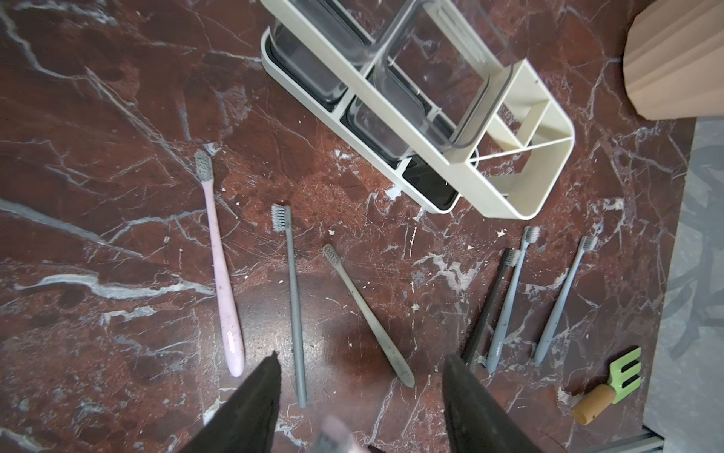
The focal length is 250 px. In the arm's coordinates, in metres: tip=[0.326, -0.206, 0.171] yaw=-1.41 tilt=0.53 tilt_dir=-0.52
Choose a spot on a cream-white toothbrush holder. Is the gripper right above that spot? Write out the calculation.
Cream-white toothbrush holder: at (509, 165)
Where the gripper would land: (303, 270)
Offset right in the picture ≈ 0.256 m
Offset up in the picture ≈ 0.104 m
Picture right, in the arm's axes = (cos(yaw), sin(yaw)) = (cos(-1.41), sin(-1.41)) = (0.160, -0.987)
Picture up, in the arm's axes = (-sin(yaw), cos(yaw)) = (0.987, 0.160)
Move = offset right × picture right + offset up × picture up = 0.256 × (0.160, -0.987) + 0.104 × (0.987, 0.160) = (0.144, -0.236) m
Target = tip + move = (0.326, -0.206) + (0.144, -0.236) = (0.470, -0.442) m
Length of the move = √(0.144² + (-0.236)²) = 0.276 m
Lined up (within 0.02 m)? 0.276 ≥ 0.02, so no
